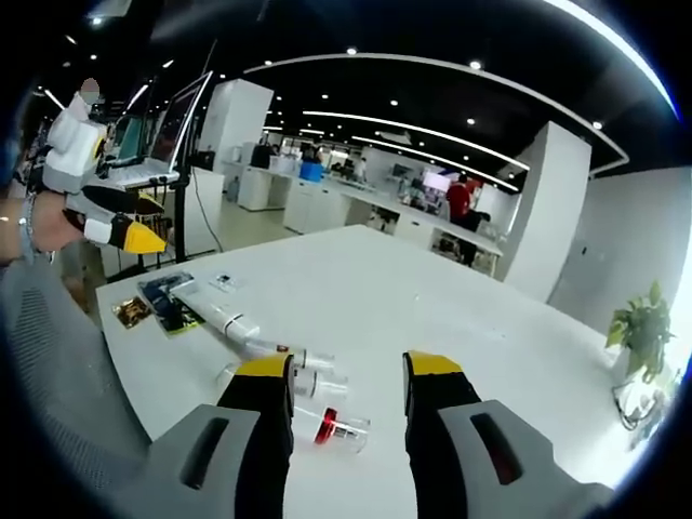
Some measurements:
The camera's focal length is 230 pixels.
the depth at pixel (x=278, y=221)? Roughly is fine.
Approx. 339cm

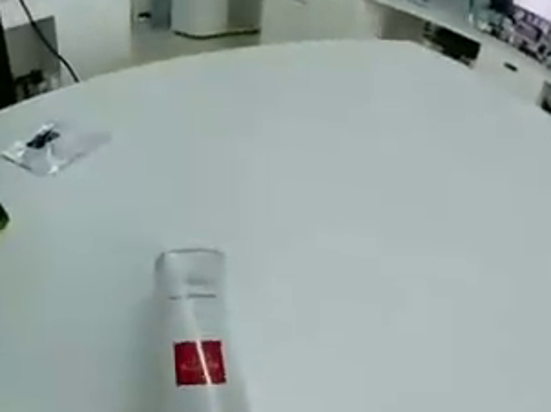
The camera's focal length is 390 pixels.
the depth at pixel (x=11, y=0)? Roughly is fine.
Approx. 126cm

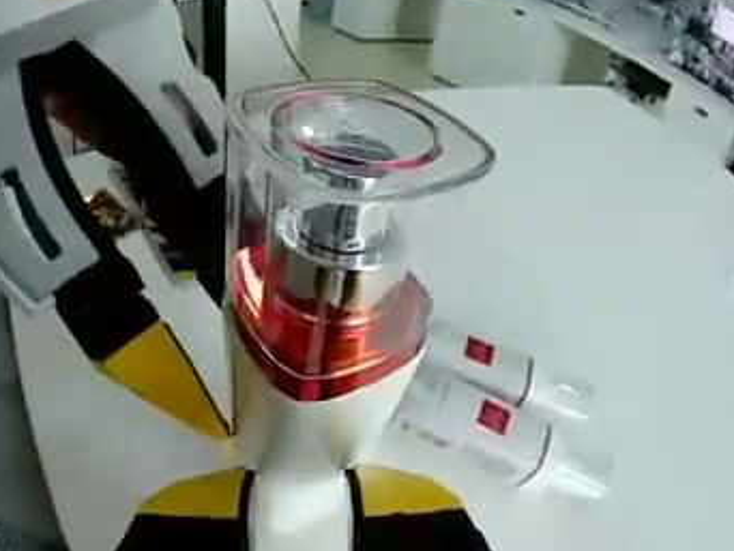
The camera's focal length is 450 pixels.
the depth at pixel (x=209, y=348)? Roughly is fine.
Approx. 22cm

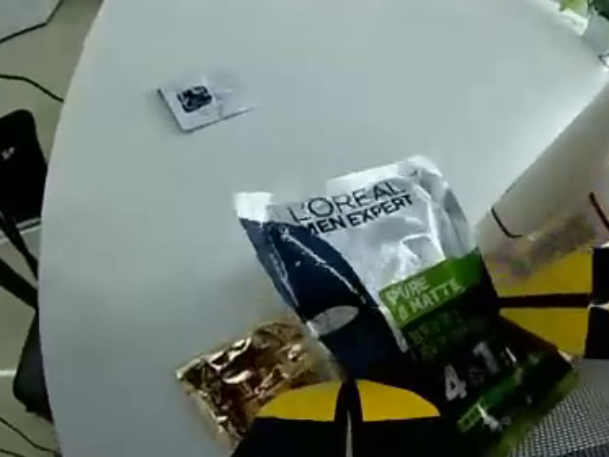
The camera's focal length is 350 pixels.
the depth at the white table located at (x=294, y=57)? Roughly is fine.
Approx. 29cm

